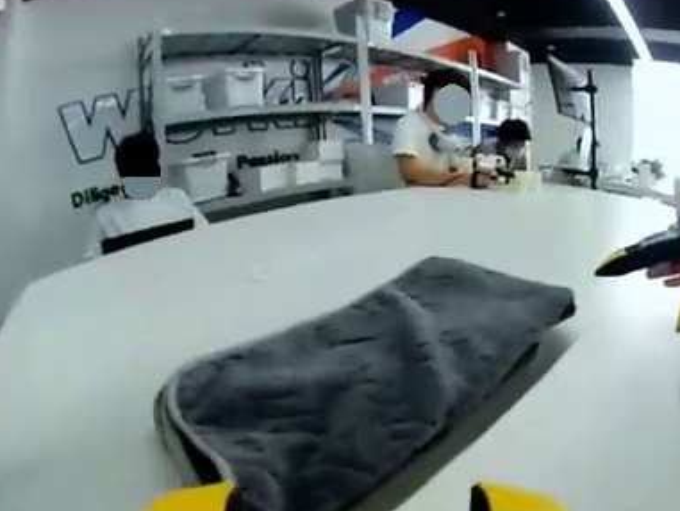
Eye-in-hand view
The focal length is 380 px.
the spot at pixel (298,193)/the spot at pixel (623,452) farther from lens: The spot at pixel (298,193)
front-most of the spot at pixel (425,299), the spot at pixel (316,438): The spot at pixel (316,438)
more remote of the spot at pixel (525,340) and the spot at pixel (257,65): The spot at pixel (257,65)
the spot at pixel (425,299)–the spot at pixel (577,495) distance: 8.9 inches
